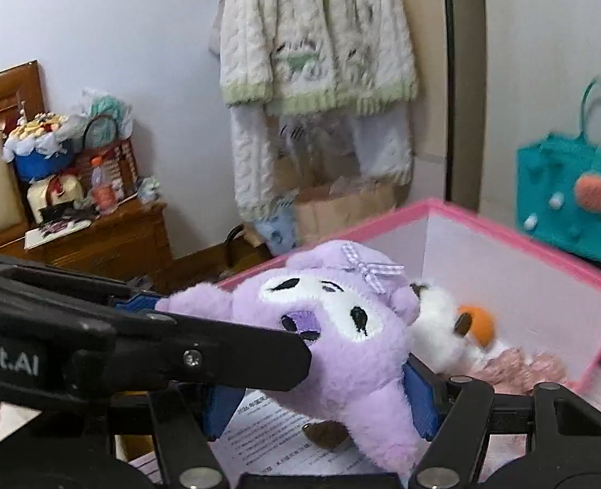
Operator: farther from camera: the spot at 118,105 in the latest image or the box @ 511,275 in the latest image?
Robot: spot at 118,105 in the latest image
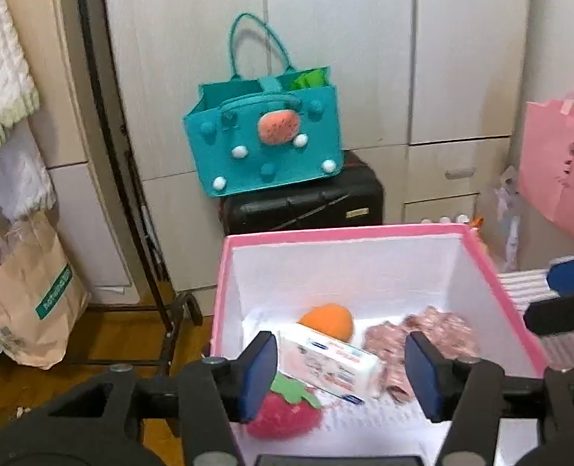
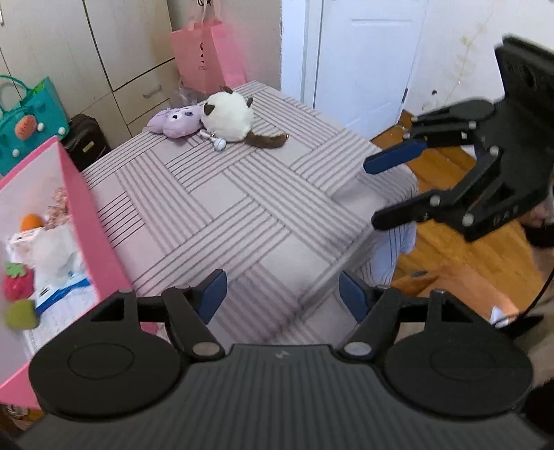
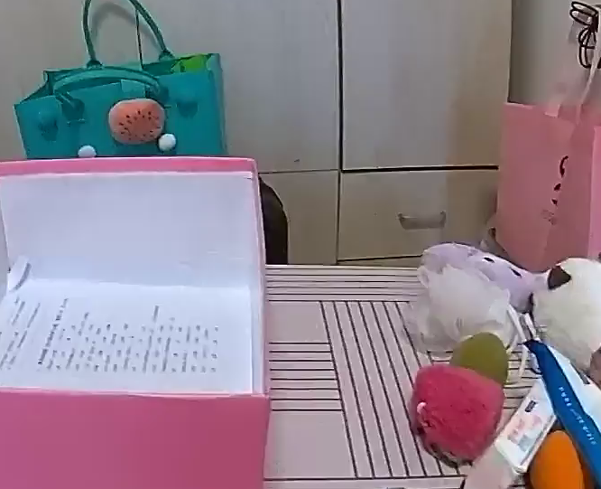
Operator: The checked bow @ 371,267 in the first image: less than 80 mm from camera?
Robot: no
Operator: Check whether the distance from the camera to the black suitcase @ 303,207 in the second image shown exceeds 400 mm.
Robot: yes
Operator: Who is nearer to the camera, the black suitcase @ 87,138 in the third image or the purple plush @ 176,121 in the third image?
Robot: purple plush
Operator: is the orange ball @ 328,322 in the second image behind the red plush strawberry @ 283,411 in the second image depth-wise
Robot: yes
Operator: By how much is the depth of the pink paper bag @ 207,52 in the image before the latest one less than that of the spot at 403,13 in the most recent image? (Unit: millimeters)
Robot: 481
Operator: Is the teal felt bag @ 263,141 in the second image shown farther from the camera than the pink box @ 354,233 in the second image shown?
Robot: yes
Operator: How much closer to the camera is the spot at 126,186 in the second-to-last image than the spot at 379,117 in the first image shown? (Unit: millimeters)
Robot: 866
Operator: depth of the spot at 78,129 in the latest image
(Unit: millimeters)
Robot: 951
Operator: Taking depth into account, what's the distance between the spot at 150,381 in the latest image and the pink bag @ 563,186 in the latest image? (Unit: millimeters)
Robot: 766
